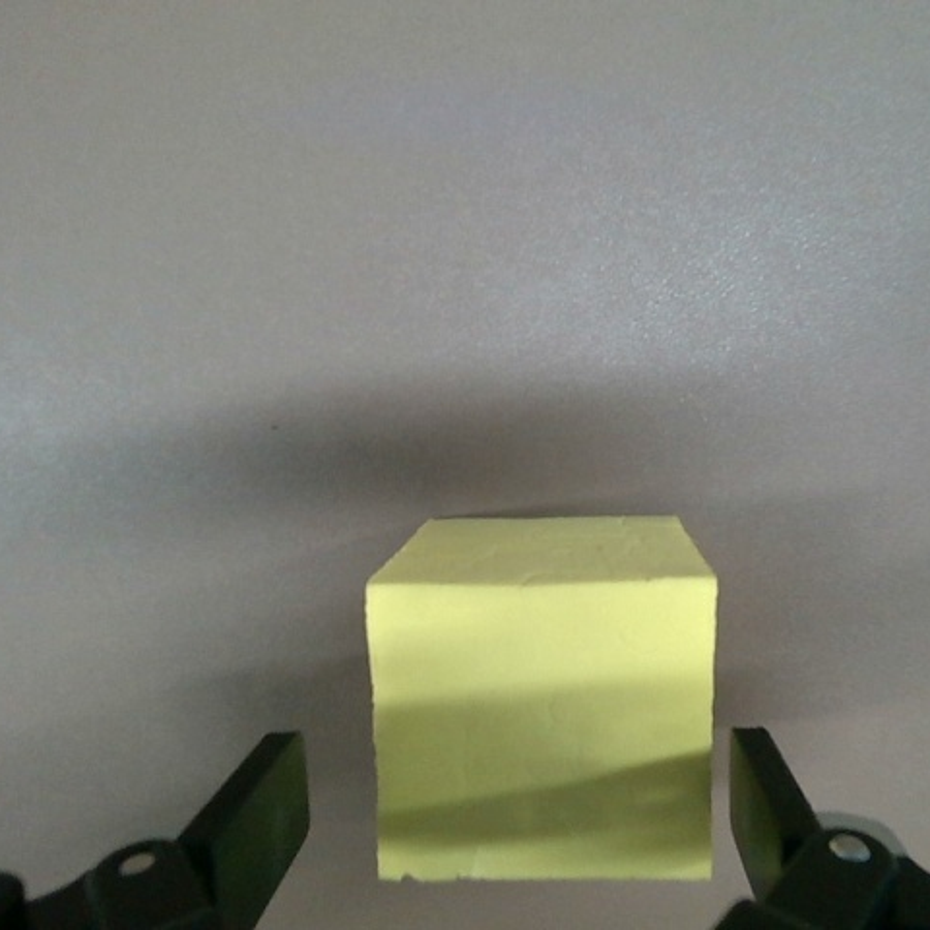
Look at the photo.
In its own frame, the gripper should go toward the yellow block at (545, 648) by 0.3in to the right and 1.2in up.
